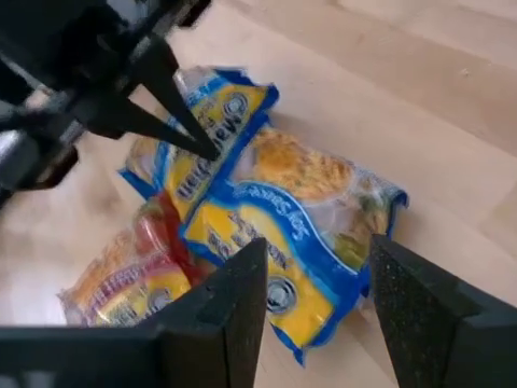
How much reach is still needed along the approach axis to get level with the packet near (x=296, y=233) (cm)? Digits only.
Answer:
9.0
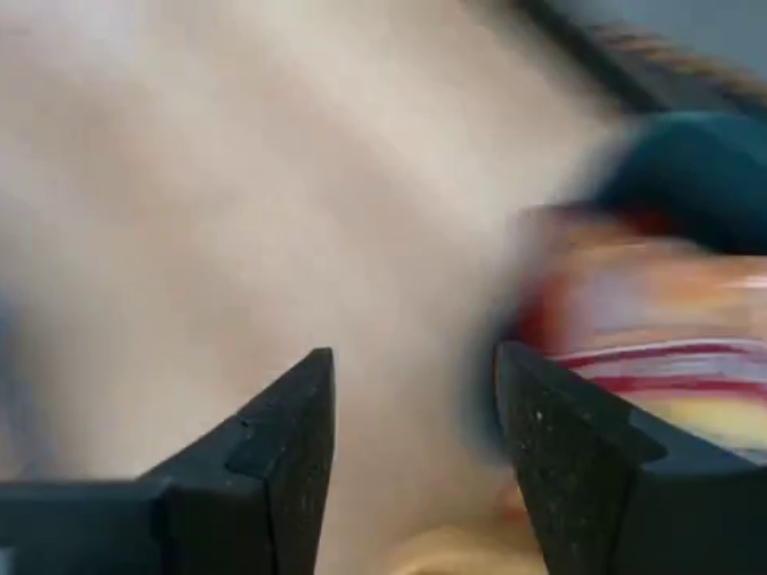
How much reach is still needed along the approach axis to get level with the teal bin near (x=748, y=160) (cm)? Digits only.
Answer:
9.0
